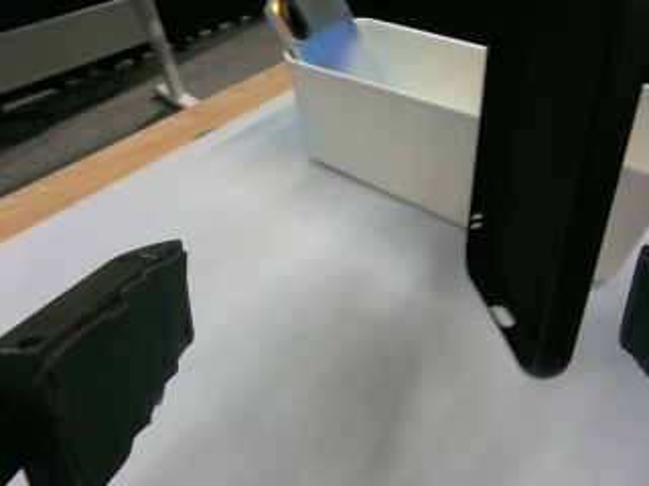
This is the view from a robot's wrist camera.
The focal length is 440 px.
Which object has the greater depth, the spot at <86, 118> or the spot at <258, 408>?
A. the spot at <258, 408> B. the spot at <86, 118>
=> B. the spot at <86, 118>
Which object has the greater depth, the spot at <140, 278> or the pale blue phone located at <327, 31>?
A. the spot at <140, 278> B. the pale blue phone located at <327, 31>
=> B. the pale blue phone located at <327, 31>
Which object has the greater depth, the spot at <191, 436> or the spot at <191, 244>?
A. the spot at <191, 436> B. the spot at <191, 244>
=> B. the spot at <191, 244>
Which object has the greater depth, the spot at <260, 167> or the white bin located at <392, 130>?
A. the spot at <260, 167> B. the white bin located at <392, 130>
=> A. the spot at <260, 167>
Between the white bin located at <392, 130> and the pale blue phone located at <327, 31>, how far is it?
A. 23.0 cm B. 11.1 cm C. 2.6 cm D. 5.4 cm
=> B. 11.1 cm
Need depth of the spot at <629, 248> from the camera.
A. 24.2 cm B. 53.6 cm C. 36.0 cm D. 16.3 cm
=> A. 24.2 cm
What's the length of the vector from the spot at <258, 408> to the spot at <86, 118>?
A. 189.5 cm B. 265.5 cm
=> A. 189.5 cm
